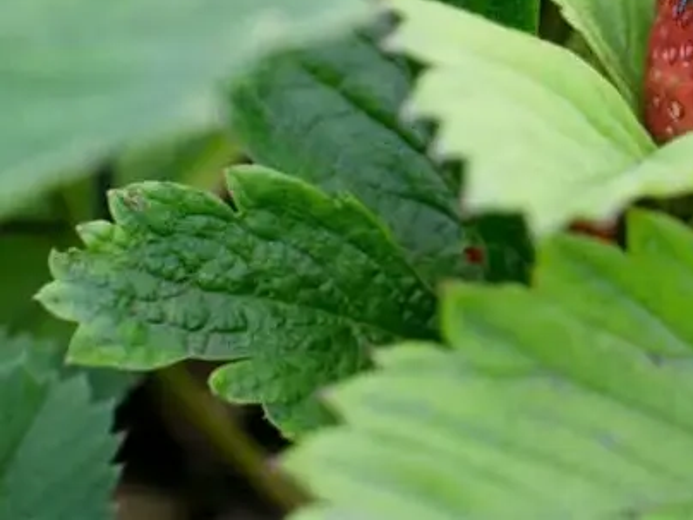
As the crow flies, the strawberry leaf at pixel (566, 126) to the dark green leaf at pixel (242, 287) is 49 mm.
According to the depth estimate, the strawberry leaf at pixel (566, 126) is 267 mm from the camera.
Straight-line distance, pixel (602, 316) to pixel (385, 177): 62 mm.
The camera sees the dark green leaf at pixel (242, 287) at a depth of 295 mm.
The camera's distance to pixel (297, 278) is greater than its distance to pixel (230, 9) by 75 mm.
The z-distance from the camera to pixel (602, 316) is 268 mm.
